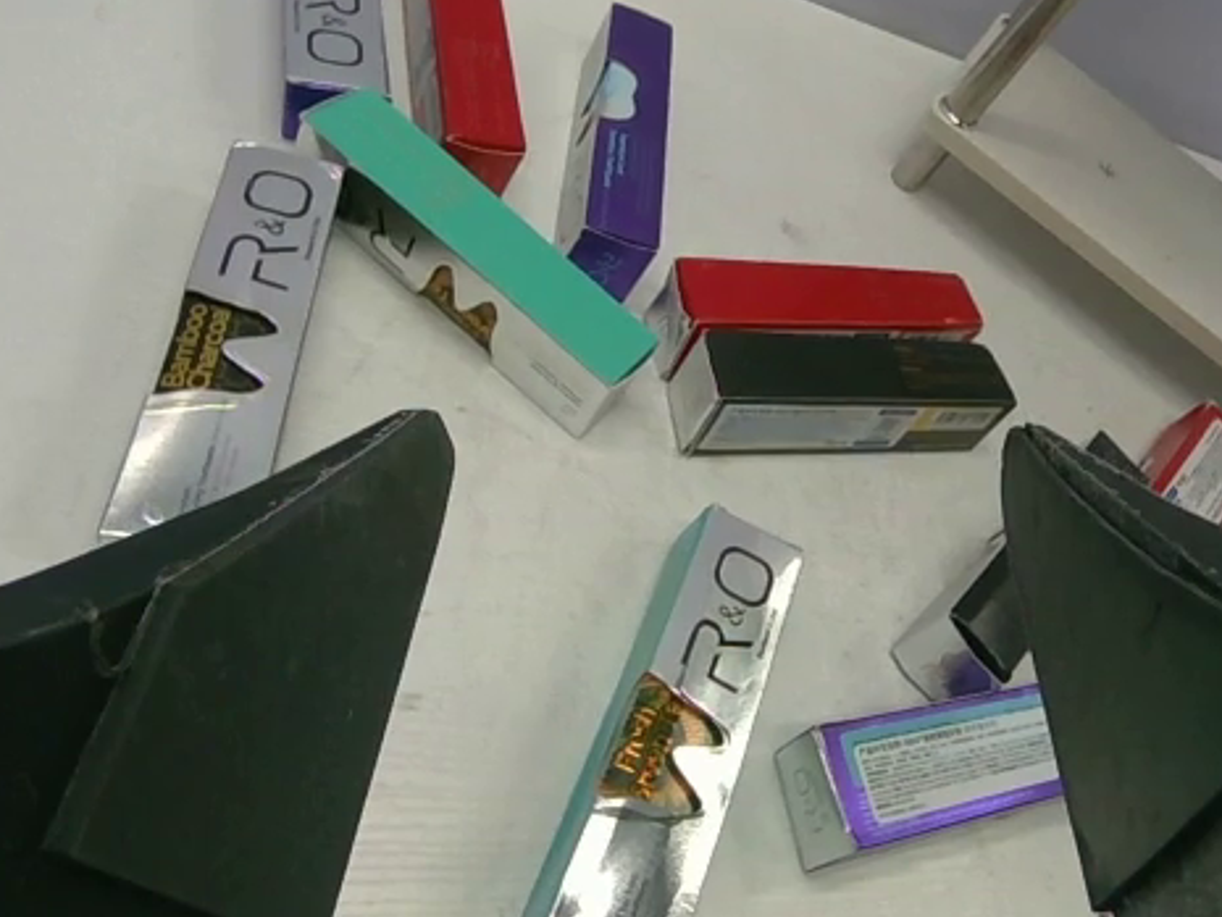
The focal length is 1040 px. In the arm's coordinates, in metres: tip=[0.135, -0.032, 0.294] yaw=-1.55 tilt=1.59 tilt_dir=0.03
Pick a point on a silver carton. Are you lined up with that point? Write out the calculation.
Silver carton: at (211, 419)
Spot straight below the gripper: (367, 862)
Offset right in the image ≈ -0.094 m
Offset up in the image ≈ 0.125 m
Image right, in the arm's axes = (cos(yaw), sin(yaw)) = (cos(-1.55), sin(-1.55)) = (0.021, -1.000)
Image up, in the arm's axes = (-sin(yaw), cos(yaw)) = (1.000, 0.021)
Move = offset right * image right + offset up * image up = -0.094 * (0.021, -1.000) + 0.125 * (1.000, 0.021) = (0.123, 0.097) m
New position = tip + move = (0.135, -0.032) + (0.123, 0.097) = (0.258, 0.065) m
Length of the move = sqrt(0.123^2 + 0.097^2) = 0.157 m
Lined up (within 0.02 m)? 0.157 >= 0.02, so no
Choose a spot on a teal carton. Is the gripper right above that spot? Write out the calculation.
Teal carton: at (413, 208)
Spot straight below the gripper: (367, 862)
Offset right in the image ≈ -0.051 m, after correcting for the viewing angle (in raw pixels, the point is right of the landing spot)
Offset up in the image ≈ 0.245 m
Image right, in the arm's axes = (cos(yaw), sin(yaw)) = (cos(-1.55), sin(-1.55)) = (0.021, -1.000)
Image up, in the arm's axes = (-sin(yaw), cos(yaw)) = (1.000, 0.021)
Move = offset right * image right + offset up * image up = -0.051 * (0.021, -1.000) + 0.245 * (1.000, 0.021) = (0.244, 0.056) m
New position = tip + move = (0.135, -0.032) + (0.244, 0.056) = (0.379, 0.024) m
Length of the move = sqrt(0.244^2 + 0.056^2) = 0.250 m
Lined up (within 0.02 m)? 0.250 >= 0.02, so no
